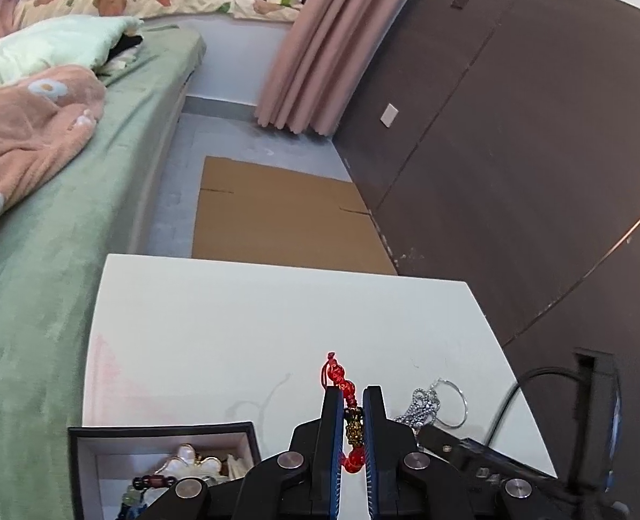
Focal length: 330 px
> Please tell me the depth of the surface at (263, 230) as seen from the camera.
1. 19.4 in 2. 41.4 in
2
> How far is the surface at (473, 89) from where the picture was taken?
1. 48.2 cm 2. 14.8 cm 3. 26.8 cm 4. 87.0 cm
4
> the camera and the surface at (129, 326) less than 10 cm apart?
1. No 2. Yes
1
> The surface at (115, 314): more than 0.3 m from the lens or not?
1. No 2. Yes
1
